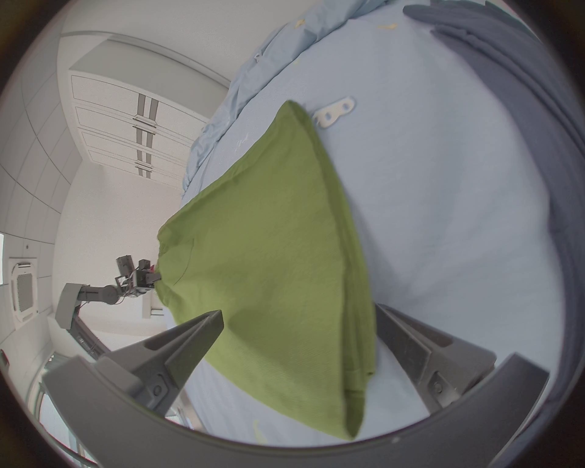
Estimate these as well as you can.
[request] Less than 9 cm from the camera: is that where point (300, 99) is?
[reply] No.
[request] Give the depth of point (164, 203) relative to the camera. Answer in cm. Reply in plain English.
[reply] In camera coordinates, point (164, 203) has a depth of 215.4 cm.
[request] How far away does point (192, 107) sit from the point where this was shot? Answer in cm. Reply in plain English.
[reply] Point (192, 107) is at a depth of 86.6 cm.
